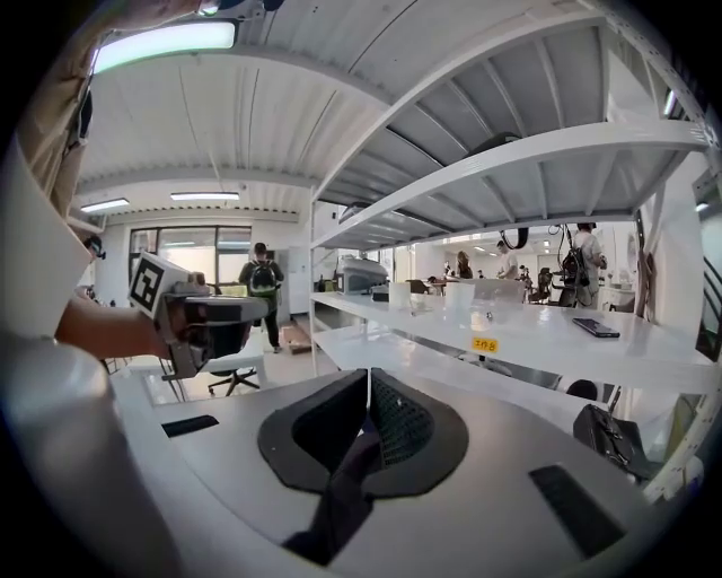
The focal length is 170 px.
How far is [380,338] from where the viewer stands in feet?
4.593

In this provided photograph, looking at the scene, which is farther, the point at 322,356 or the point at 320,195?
the point at 322,356

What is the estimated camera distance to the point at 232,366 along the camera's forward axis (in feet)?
2.325

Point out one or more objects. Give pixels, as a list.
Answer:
- dark strap [345,492]

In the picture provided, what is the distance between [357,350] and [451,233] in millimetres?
994

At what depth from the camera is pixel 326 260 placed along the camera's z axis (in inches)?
191.31

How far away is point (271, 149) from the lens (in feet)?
5.718

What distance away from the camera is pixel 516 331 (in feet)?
1.051

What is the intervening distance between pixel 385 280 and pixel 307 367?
5.347ft

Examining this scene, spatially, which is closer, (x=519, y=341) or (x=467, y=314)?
(x=519, y=341)

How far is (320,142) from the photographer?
177.9cm

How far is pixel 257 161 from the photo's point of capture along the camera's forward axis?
6.347 feet

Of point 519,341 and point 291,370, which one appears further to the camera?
point 291,370

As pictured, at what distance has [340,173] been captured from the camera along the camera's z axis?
3.307 feet

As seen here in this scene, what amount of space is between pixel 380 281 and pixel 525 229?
0.963m

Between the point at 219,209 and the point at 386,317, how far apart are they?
494.7 cm

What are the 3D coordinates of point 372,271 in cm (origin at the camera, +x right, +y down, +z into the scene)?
(2.0, -11.7, 123.2)

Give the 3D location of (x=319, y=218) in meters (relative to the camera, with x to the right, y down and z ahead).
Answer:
(-1.463, -2.014, 4.657)
